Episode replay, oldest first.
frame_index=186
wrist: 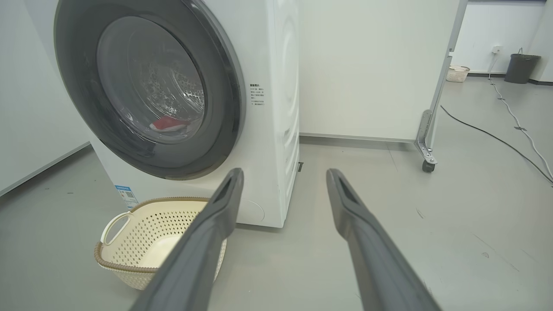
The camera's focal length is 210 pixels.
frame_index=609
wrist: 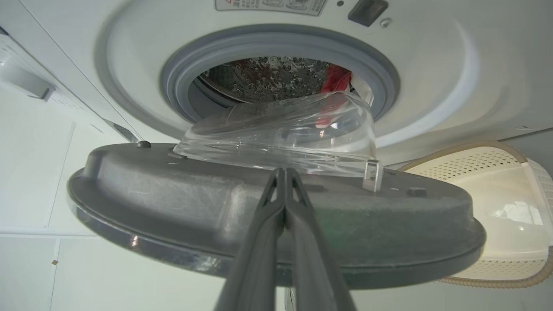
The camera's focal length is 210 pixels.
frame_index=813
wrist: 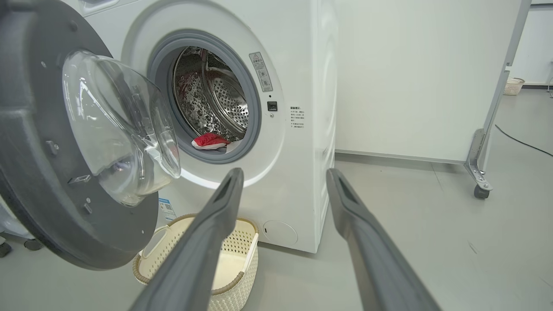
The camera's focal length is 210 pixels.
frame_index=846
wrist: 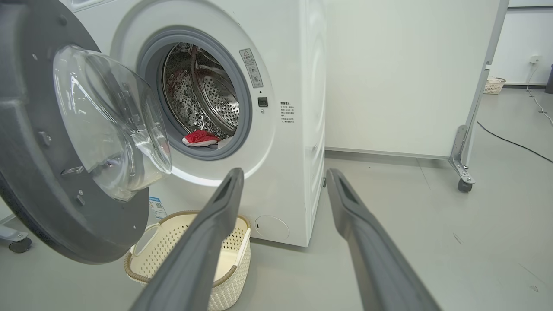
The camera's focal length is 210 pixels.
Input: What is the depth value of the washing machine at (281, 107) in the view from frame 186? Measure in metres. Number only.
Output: 0.477
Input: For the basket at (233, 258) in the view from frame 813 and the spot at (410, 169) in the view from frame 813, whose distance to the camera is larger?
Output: spot at (410, 169) in the view from frame 813
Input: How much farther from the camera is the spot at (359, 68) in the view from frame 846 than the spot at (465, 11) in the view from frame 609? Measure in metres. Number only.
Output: 0.721
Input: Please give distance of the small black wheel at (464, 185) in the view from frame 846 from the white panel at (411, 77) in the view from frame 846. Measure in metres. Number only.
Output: 0.467
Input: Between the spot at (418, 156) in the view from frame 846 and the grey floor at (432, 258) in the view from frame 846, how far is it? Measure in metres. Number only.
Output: 0.540
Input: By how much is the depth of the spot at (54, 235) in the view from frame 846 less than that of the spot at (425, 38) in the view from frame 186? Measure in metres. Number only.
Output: 0.542
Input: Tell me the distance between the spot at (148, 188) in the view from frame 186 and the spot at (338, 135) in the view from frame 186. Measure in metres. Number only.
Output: 0.842
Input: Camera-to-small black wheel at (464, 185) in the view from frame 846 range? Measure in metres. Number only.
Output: 0.799
